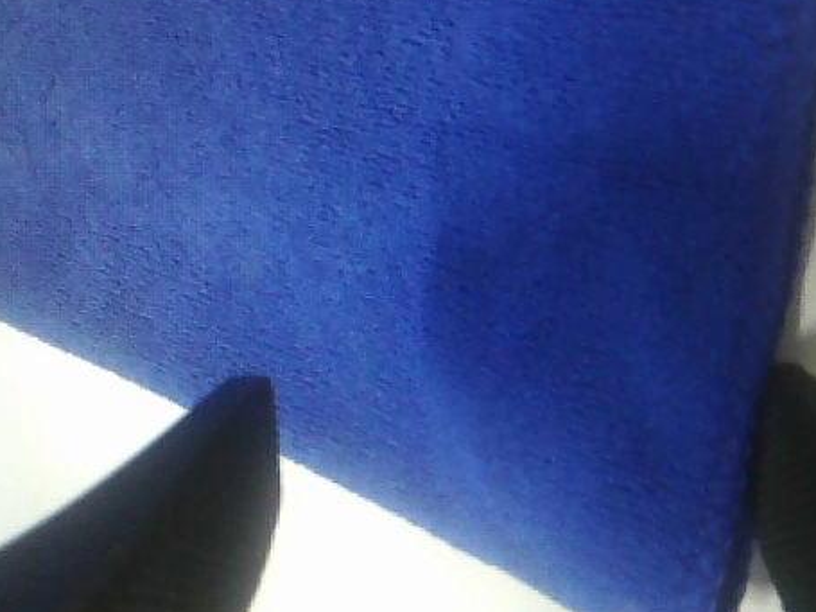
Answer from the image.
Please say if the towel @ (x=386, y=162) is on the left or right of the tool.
Left.
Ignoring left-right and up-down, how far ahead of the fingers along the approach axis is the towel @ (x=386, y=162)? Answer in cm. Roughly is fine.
2 centimetres.
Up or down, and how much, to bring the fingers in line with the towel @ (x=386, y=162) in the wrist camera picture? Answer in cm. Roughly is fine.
Up by 3 centimetres.
